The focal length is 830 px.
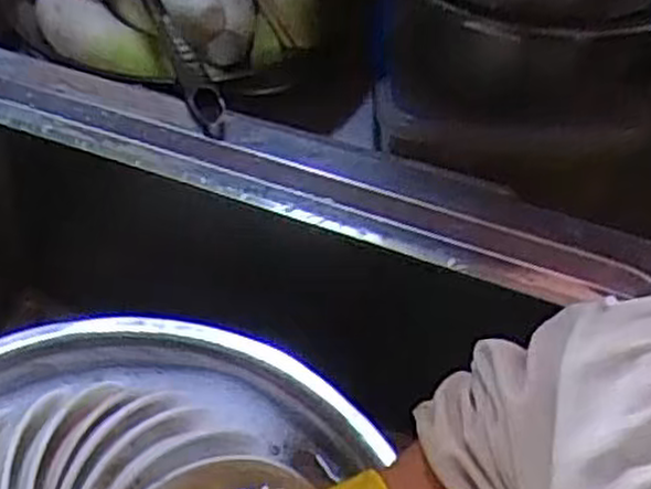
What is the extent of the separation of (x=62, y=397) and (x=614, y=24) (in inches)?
19.13

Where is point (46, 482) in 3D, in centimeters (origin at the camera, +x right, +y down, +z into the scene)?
(-20.8, 17.8, 60.7)

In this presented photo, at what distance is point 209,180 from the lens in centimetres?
63.3

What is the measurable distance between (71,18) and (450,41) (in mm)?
437

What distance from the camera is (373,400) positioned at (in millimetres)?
622

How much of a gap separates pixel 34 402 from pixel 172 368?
11.2cm

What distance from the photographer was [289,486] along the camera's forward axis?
62.7 centimetres

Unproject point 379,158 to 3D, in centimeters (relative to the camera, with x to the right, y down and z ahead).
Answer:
(4.0, -6.6, 64.6)

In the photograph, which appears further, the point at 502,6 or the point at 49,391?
the point at 49,391

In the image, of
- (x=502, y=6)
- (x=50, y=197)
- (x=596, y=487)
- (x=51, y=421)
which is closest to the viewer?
(x=596, y=487)

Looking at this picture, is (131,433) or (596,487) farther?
(131,433)

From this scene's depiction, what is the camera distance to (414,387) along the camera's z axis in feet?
2.009

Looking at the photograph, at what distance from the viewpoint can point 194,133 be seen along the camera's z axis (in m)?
0.654

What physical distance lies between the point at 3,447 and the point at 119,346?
117 millimetres

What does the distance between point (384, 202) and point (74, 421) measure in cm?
29.1

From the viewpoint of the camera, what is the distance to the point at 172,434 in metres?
0.621

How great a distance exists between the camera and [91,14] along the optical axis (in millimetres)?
845

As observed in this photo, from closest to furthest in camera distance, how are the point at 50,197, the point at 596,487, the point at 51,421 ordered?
1. the point at 596,487
2. the point at 51,421
3. the point at 50,197

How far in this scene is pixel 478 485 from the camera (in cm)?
33.7

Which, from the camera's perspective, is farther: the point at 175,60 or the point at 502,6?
the point at 175,60

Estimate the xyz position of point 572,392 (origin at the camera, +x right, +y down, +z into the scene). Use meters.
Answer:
(0.091, 0.055, 0.323)

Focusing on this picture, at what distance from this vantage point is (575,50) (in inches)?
23.49

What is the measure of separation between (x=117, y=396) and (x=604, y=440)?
424 mm
